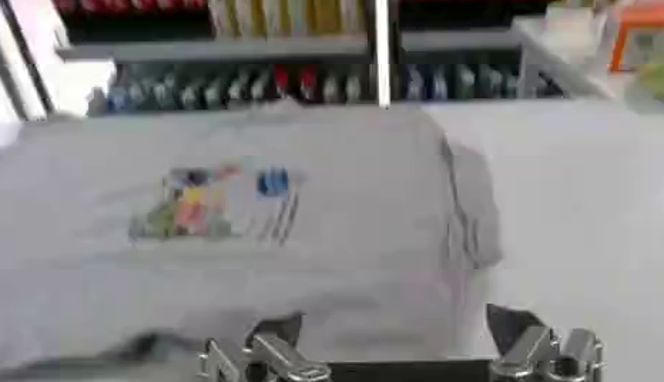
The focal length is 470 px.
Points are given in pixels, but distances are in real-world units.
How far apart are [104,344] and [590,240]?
1.108ft

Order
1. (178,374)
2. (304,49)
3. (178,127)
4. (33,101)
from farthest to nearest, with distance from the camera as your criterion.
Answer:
(33,101) > (304,49) > (178,127) > (178,374)

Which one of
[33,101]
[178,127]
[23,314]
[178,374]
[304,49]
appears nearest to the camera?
[178,374]

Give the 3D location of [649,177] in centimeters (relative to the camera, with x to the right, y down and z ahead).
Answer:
(28.4, -1.3, 39.3)

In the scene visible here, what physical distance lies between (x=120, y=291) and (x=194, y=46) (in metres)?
1.170

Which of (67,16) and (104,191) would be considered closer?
(104,191)

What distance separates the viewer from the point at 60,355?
11.44 inches

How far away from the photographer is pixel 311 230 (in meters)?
0.370

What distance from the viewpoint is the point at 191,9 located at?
1.370m

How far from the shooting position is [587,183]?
39.5cm

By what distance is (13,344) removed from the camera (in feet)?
0.991

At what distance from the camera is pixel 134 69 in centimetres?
147.4

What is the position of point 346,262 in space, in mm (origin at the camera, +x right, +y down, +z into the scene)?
(11, 52, 336)

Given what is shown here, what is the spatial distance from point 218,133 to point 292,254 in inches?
8.62

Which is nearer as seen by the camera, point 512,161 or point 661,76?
point 512,161

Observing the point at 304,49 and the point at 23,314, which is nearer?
the point at 23,314

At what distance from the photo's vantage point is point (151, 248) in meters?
0.367

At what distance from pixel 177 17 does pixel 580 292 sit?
1.364 m

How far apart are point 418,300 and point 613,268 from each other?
0.466 feet

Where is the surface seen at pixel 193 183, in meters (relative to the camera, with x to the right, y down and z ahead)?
(-0.123, -0.006, 0.441)

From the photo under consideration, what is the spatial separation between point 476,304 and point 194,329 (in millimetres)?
179

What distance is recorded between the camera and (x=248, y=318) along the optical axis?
300 mm

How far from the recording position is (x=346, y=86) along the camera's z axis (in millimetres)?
1452
